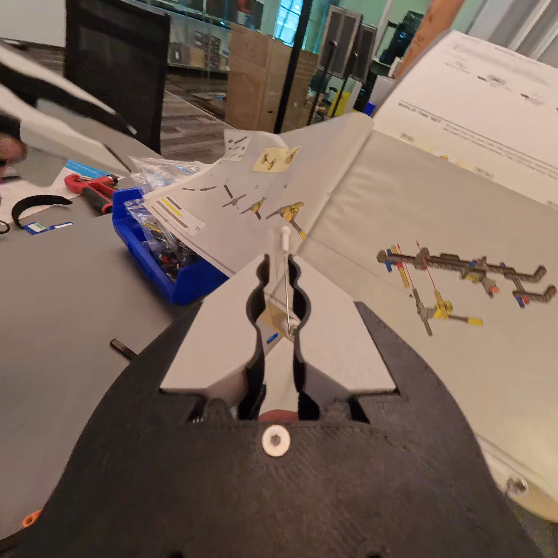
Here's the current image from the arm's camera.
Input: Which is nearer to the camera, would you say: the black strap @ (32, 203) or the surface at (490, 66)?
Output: surface at (490, 66)
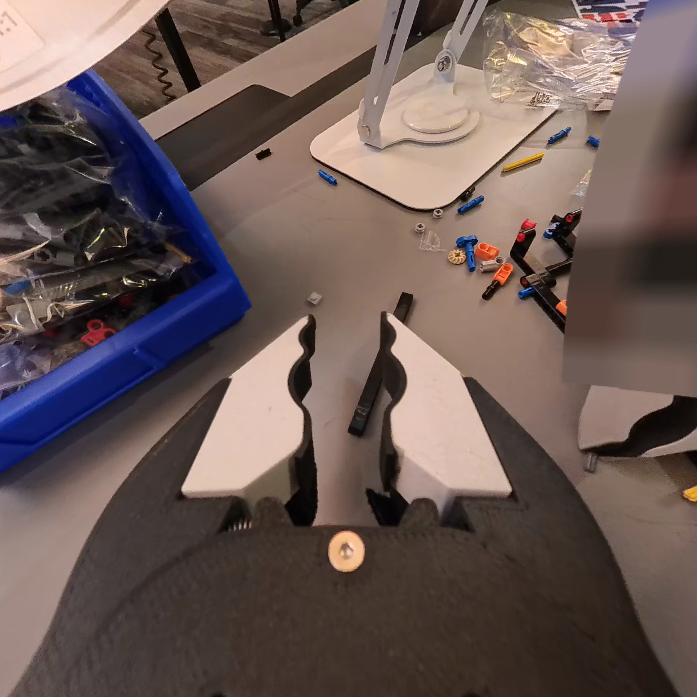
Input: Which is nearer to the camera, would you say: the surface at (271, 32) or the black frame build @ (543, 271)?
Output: black frame build @ (543, 271)
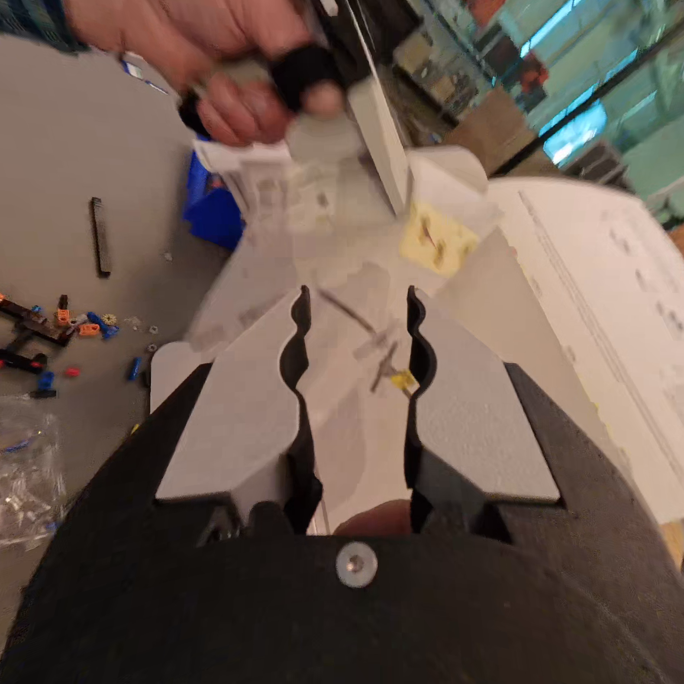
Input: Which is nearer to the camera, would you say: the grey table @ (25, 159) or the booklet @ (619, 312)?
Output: booklet
